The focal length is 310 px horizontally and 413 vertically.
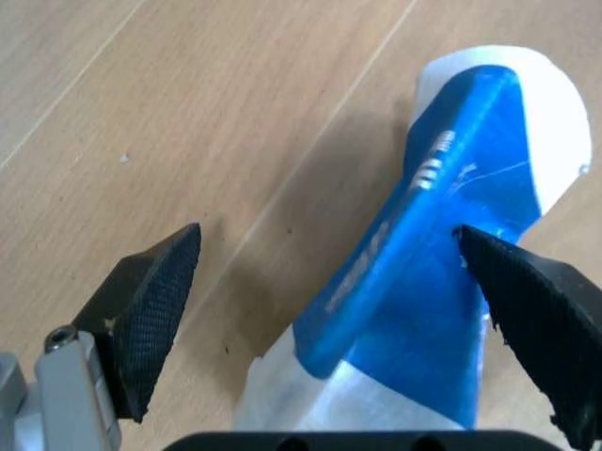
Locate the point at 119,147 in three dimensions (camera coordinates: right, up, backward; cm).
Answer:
(-10.2, 3.4, -17.3)

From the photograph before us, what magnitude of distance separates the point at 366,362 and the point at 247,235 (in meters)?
0.07

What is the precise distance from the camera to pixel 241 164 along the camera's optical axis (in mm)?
159

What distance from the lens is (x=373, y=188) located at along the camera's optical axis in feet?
0.48

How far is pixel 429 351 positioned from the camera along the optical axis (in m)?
0.10

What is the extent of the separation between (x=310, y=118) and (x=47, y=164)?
158 mm

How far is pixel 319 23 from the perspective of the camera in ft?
0.57

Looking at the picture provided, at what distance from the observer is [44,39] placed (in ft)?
0.66

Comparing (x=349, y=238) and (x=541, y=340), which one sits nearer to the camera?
(x=541, y=340)

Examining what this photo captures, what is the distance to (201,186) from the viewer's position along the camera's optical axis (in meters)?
0.16

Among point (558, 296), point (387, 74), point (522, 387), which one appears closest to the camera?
point (558, 296)

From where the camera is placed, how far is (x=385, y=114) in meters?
0.15

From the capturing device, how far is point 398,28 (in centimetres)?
16.5

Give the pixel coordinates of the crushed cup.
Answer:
(442, 244)

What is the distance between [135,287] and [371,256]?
64mm

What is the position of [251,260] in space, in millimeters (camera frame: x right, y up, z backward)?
(-22, -13, -147)

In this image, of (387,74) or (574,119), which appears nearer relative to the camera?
(574,119)

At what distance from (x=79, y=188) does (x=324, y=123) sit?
0.14 meters
